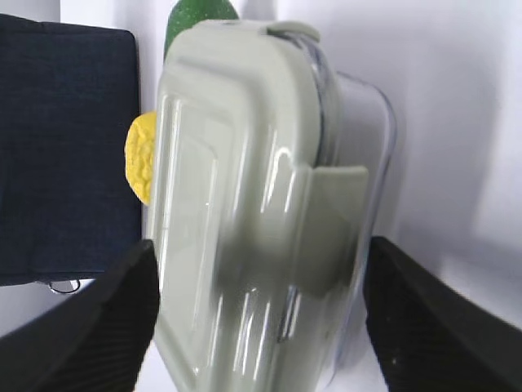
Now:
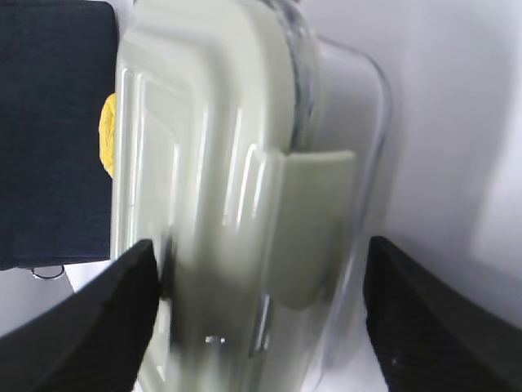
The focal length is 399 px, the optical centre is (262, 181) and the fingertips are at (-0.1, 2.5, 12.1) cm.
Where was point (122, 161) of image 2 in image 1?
[159, 177]
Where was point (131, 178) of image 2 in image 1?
[168, 191]
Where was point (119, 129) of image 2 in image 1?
[158, 149]
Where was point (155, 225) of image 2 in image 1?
[191, 230]
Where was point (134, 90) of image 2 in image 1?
[174, 114]
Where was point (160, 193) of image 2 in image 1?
[197, 202]
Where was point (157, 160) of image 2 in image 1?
[195, 173]
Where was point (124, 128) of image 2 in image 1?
[162, 148]
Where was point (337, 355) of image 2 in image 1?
[348, 355]
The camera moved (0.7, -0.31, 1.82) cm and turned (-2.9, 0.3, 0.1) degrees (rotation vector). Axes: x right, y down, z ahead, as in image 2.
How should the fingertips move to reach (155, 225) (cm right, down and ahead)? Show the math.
Same point in image 1: (191, 230)
Lens distortion: small
Without the rotation = (191, 230) rotated by (2.9, -0.3, -0.1) degrees = (189, 210)
Parallax in x = 189 - 155 = 34 px
Pixels from centre = 189 - 262 = -73 px
Depth = (focal length × move right - pixels from centre × move ahead) / parallax = (399 × 0.7 - (-73) × 1.82) / 34 = (279.3 - (-132.86)) / 34 = 412.16 / 34 = 12.1 cm
Right of the camera = (x - centre x) × depth / focal length = (155 - 262) × 12.1 / 399 = -3.2 cm
Down from the camera = (y - centre y) × depth / focal length = (225 - 181) × 12.1 / 399 = 1.3 cm
Offset = (right, down, depth) - fingertips = (-3.2, 1.3, 12.1) - (-0.1, 2.5, 12.1) = (-3.1, -1.2, 0.0) cm
Between the fingers? maybe
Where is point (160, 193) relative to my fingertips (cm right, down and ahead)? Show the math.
Same point in image 1: (197, 202)
Lens distortion: small
Without the rotation = (197, 202) rotated by (2.9, -0.3, -0.1) degrees = (195, 182)
Parallax in x = 195 - 160 = 35 px
Pixels from centre = 195 - 262 = -67 px
Depth = (focal length × move right - pixels from centre × move ahead) / parallax = (399 × 0.7 - (-67) × 1.82) / 35 = (279.3 - (-121.94)) / 35 = 401.24 / 35 = 11.5 cm
Right of the camera = (x - centre x) × depth / focal length = (160 - 262) × 11.5 / 399 = -2.9 cm
Down from the camera = (y - centre y) × depth / focal length = (193 - 181) × 11.5 / 399 = 0.3 cm
Offset = (right, down, depth) - fingertips = (-2.9, 0.3, 11.5) - (-0.1, 2.5, 12.1) = (-2.8, -2.2, -0.6) cm
Between the fingers? no
